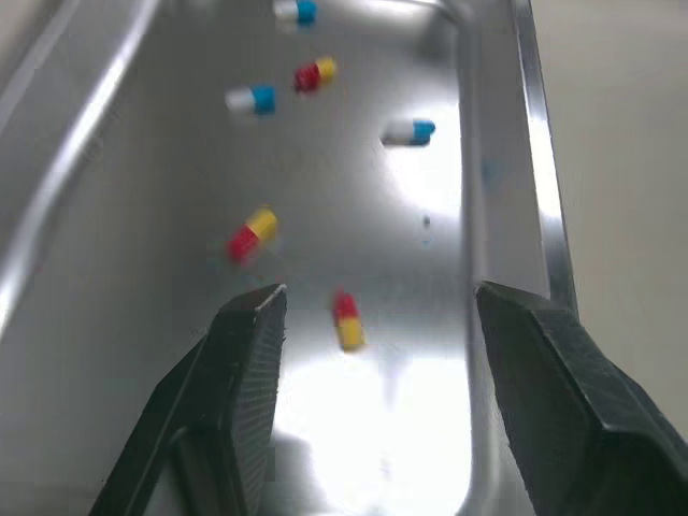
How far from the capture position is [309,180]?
171 millimetres

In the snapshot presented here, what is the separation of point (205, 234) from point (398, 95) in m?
0.111

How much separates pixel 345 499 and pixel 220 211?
0.106 metres

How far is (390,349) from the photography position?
0.142 m

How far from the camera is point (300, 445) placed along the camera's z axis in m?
0.126

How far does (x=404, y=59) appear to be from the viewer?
0.690 feet

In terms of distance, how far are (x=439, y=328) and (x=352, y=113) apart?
10.4 centimetres

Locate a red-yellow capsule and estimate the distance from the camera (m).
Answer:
(346,321), 0.145 m

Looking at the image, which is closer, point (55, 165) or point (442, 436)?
point (442, 436)

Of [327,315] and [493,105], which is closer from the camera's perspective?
[327,315]

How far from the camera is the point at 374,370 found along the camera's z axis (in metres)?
0.139

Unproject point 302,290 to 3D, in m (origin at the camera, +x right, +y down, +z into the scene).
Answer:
(-0.015, 0.011, 0.148)

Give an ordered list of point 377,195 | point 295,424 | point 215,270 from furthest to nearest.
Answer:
1. point 377,195
2. point 215,270
3. point 295,424

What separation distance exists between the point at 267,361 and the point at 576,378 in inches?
2.07

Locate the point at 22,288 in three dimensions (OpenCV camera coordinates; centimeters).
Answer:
(-10.8, 0.9, 13.8)

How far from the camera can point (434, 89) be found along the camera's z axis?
202 millimetres

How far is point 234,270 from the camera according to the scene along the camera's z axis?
0.490ft

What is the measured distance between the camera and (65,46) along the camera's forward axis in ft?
0.559
